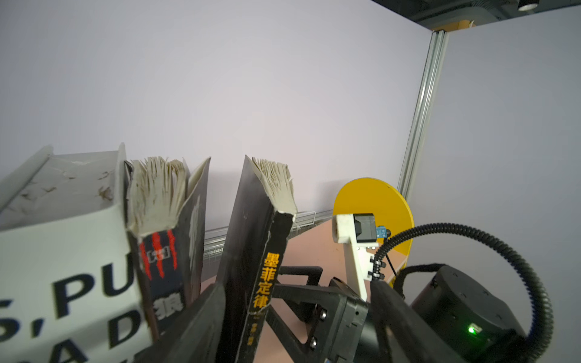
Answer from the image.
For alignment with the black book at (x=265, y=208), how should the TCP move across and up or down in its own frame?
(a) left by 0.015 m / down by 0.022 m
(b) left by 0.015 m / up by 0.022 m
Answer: (b)
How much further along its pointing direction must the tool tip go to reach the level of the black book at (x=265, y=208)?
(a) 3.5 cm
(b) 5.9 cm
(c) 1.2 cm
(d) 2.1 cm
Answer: (a)
